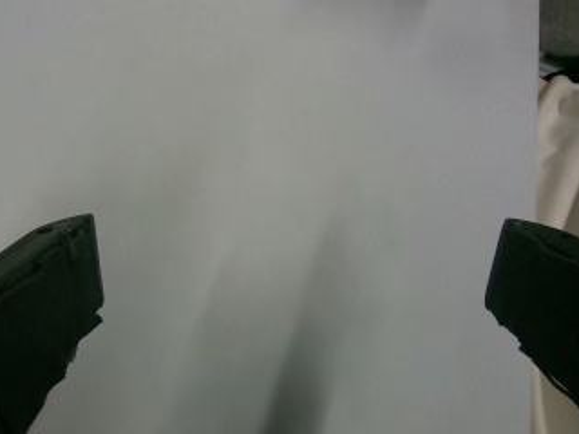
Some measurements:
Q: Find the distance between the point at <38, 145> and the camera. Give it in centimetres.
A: Approximately 15.8 centimetres
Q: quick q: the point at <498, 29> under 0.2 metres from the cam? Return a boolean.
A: False
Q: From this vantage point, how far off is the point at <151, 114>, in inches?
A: Approximately 6.9 inches
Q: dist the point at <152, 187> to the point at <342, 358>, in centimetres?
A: Approximately 10.3 centimetres
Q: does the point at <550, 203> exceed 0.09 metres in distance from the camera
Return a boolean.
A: True
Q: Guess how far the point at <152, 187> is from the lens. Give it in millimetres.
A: Approximately 162 millimetres
